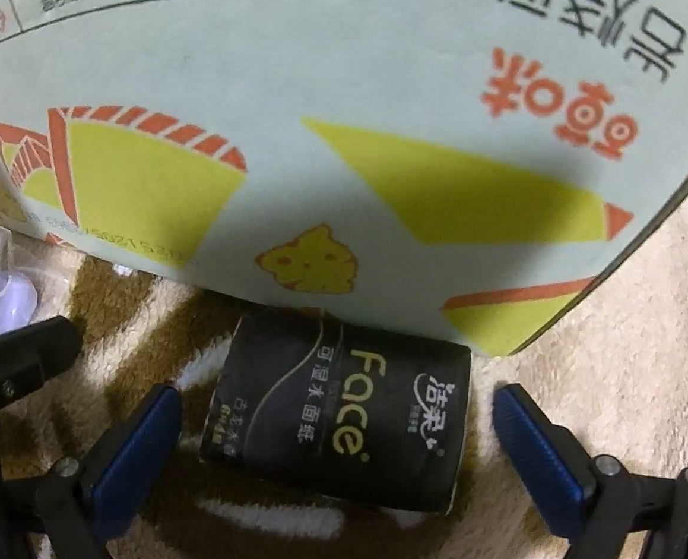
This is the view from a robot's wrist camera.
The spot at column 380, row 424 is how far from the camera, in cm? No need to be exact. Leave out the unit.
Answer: 8
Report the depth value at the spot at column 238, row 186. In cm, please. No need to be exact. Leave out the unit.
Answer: 6
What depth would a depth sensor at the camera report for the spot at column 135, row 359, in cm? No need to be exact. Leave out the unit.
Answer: 10
